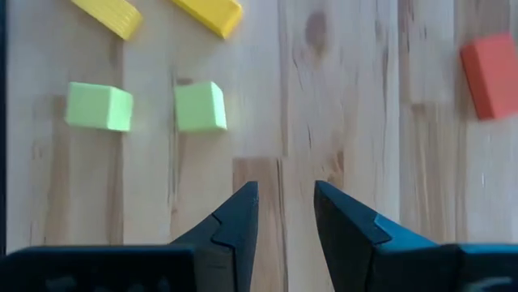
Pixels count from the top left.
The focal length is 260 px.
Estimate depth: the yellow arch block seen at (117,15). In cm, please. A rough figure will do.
19 centimeters
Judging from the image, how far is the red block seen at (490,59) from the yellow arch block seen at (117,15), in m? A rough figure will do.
0.28 meters
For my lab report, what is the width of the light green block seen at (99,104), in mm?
29 millimeters
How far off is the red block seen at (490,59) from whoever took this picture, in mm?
192 millimeters
